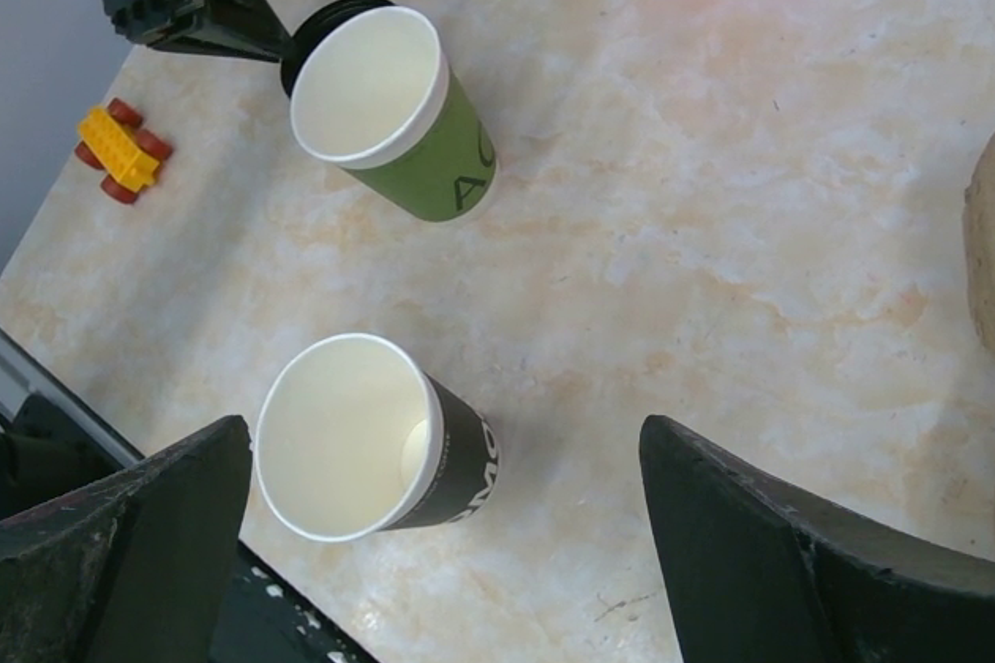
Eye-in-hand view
Teleop here, how wide is the green paper cup at pixel (427, 163) so I can set the jaws (mm)? A rough figure will do.

80

Okay, and how long is the green paper cup at pixel (427, 163) (mm)? A rough figure will do.

116

Estimate the distance between the camera and the green paper cup at pixel (427, 163). Give it in mm. A rough figure will do.

353

